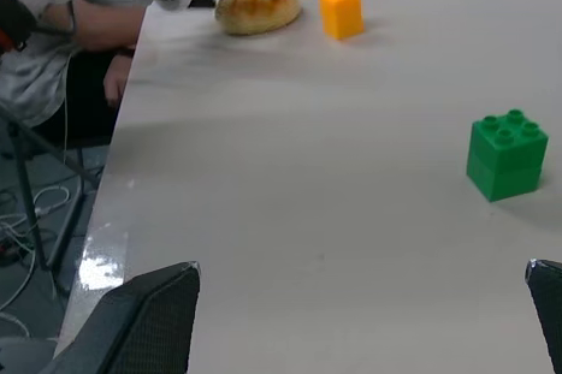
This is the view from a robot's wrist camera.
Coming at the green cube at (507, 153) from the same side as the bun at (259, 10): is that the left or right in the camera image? left
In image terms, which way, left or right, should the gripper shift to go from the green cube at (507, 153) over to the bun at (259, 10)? left
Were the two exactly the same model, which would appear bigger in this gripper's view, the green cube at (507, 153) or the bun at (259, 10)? the green cube
